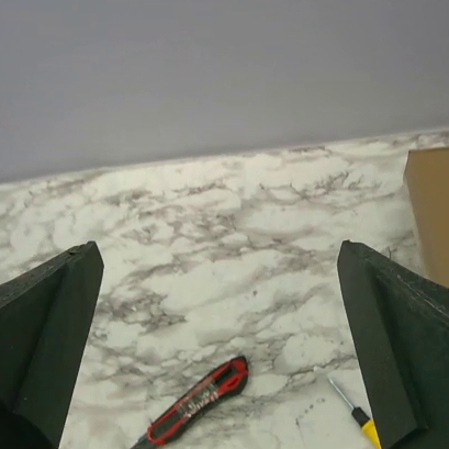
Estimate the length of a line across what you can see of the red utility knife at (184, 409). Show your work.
Physical size: about 3.2 cm
Edges: (177, 400), (194, 422)
Size in pixels = sqrt((194 - 177)^2 + (422 - 400)^2) = 28 px
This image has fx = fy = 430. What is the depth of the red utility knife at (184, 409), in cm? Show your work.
Depth = focal length * physical size / size in pixels = 430 * 3.2 / 28 = 49.1 cm
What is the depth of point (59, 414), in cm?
11.4
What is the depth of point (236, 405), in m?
0.518
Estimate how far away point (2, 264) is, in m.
0.776
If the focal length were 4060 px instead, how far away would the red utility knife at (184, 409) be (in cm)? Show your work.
Depth = focal length * physical size / size in pixels = 4060 * 3.2 / 28 = 464.0 cm
